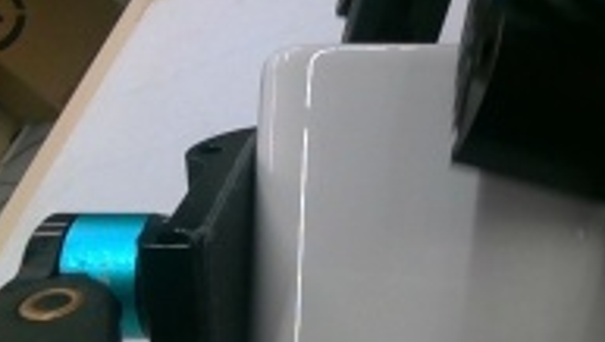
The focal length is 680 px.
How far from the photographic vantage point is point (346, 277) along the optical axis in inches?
3.46

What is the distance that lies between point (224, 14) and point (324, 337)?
17.44 inches

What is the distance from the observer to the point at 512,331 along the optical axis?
0.276ft

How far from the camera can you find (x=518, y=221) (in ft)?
0.285

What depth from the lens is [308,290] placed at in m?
0.088

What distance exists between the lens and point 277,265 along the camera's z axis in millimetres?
90

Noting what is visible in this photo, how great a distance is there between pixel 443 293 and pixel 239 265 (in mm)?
26

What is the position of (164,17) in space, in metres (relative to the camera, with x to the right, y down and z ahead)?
(-0.112, -0.127, 0.576)

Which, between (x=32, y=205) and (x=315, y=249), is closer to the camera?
(x=315, y=249)

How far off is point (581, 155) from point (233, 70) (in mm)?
369

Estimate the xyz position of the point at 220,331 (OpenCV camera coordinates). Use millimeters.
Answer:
(-9, 19, 80)

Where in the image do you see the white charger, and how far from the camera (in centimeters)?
(440,255), 8.7 centimeters

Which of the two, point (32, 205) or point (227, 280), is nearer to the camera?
point (227, 280)

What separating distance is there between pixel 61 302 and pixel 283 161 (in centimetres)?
3.5

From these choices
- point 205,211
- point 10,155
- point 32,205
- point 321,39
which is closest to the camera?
point 205,211

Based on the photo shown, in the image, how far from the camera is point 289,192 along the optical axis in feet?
0.304

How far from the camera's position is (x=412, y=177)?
0.296 feet

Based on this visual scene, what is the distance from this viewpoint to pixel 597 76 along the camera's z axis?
83 millimetres
